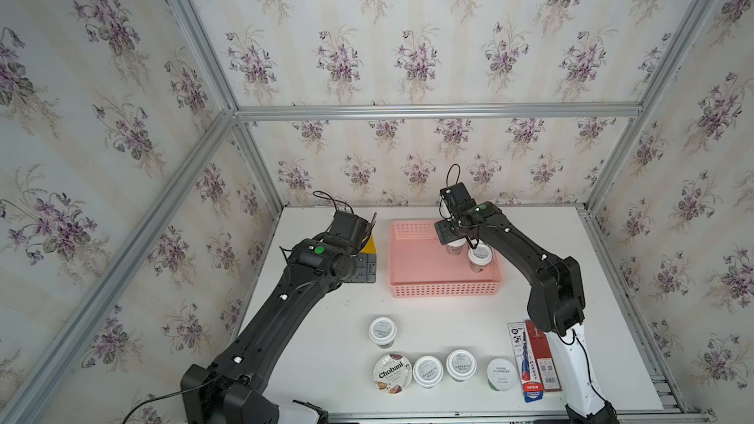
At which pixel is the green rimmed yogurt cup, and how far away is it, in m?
(501, 373), 0.788 m
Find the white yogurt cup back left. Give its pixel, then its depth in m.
(383, 331), 0.848 m
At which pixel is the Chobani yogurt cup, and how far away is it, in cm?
(392, 373), 79.9 cm
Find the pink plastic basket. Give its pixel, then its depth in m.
(417, 269), 1.046 m
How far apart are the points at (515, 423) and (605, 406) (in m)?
0.219
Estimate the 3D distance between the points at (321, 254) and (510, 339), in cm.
60.6
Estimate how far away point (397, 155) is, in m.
1.113
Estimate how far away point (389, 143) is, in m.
1.078
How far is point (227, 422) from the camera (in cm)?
39.6
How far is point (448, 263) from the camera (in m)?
1.068
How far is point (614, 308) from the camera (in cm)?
97.3
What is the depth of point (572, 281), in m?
0.596
